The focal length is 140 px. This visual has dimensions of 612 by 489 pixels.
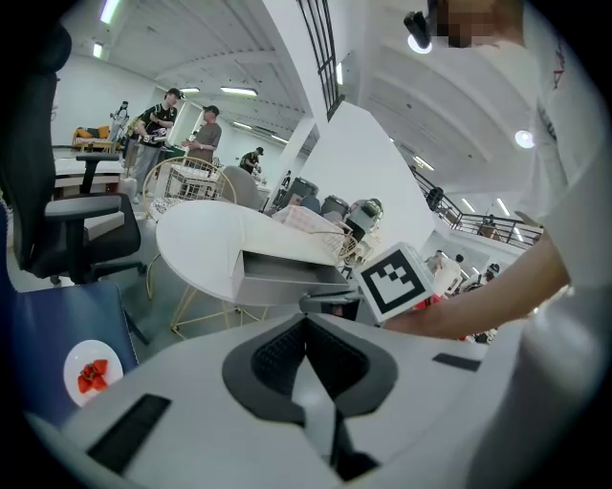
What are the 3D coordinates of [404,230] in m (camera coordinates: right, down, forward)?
(2.645, -0.354, 3.402)

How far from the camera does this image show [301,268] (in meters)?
0.363

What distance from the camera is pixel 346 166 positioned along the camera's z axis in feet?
11.055

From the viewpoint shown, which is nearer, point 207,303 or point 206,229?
point 206,229

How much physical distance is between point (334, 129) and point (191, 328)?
4.599 m

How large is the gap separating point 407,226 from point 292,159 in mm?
3358

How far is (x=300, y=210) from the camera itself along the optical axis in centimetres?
138.6

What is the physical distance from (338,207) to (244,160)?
9.970 feet

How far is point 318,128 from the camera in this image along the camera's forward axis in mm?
2985

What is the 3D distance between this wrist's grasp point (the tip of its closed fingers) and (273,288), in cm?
14.7

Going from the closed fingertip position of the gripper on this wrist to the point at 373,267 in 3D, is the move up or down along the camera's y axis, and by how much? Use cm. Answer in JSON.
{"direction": "up", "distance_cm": 2.6}

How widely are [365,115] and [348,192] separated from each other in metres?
2.271

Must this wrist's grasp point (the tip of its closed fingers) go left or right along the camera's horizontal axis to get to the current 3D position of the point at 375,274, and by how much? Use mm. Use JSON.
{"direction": "right", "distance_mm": 70}

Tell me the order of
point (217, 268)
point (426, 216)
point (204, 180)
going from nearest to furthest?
point (217, 268) < point (204, 180) < point (426, 216)

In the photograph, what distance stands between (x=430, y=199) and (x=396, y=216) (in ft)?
9.269

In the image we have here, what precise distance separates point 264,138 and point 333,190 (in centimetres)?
442.1

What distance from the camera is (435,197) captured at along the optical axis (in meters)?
4.218

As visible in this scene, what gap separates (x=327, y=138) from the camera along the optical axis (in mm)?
3313

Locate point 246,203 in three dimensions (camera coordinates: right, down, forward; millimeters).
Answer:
(-488, -330, 1116)

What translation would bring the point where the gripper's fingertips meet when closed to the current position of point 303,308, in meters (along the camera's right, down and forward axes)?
(-0.011, 0.054, 0.116)

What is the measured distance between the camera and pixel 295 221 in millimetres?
1391

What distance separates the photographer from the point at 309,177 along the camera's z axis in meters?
3.617

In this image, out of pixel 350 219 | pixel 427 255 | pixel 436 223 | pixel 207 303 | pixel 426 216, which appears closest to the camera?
pixel 207 303

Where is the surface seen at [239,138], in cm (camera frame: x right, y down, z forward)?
(-307.9, -495.2, 549.4)

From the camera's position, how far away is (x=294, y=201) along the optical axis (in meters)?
2.947

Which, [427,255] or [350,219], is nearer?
[350,219]

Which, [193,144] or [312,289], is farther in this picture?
[193,144]
